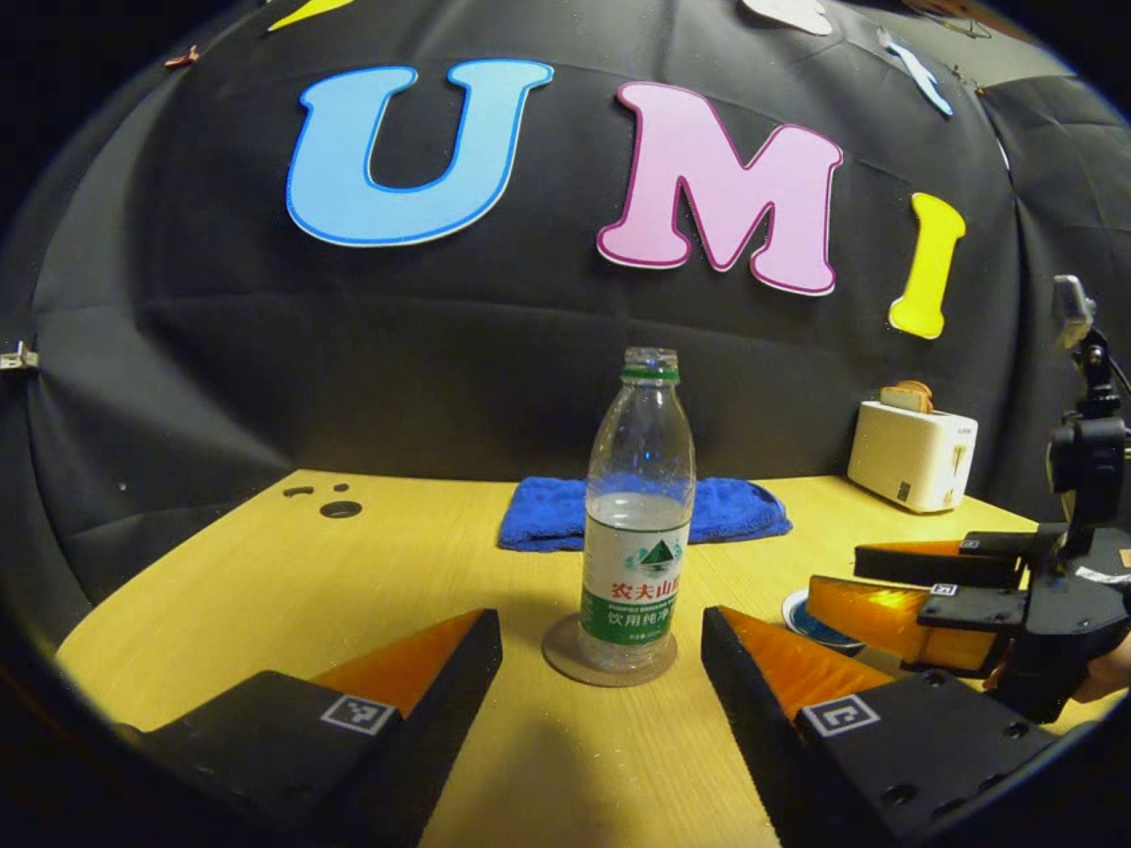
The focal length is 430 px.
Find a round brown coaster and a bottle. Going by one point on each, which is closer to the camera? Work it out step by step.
Round brown coaster: at (566, 660), depth ≈ 25.8 cm
Bottle: at (642, 450), depth ≈ 22.0 cm
Comparison: 22.0 < 25.8
Closer to the camera: bottle
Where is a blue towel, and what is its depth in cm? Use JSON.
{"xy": [736, 510], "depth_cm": 48.6}
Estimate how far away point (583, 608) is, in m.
0.253
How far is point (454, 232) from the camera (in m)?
0.432
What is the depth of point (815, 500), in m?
0.566
